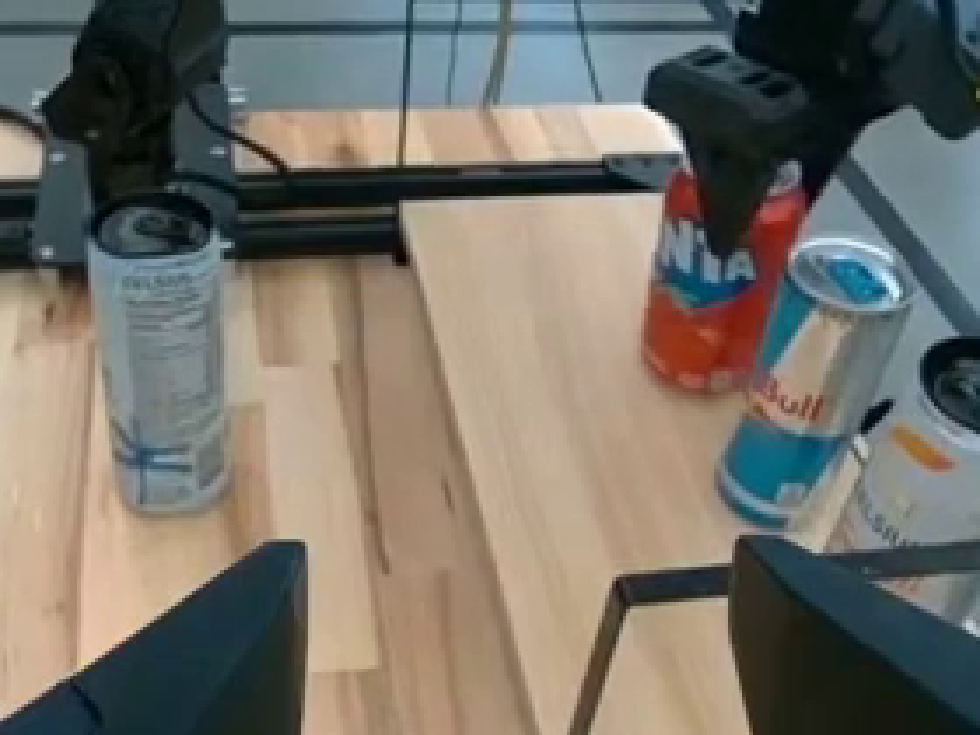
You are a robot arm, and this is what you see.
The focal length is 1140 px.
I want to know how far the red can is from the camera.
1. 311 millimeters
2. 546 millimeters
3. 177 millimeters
2. 546 millimeters

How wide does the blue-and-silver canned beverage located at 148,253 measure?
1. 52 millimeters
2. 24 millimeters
1. 52 millimeters

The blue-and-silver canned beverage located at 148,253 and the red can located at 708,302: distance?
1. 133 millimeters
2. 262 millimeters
2. 262 millimeters

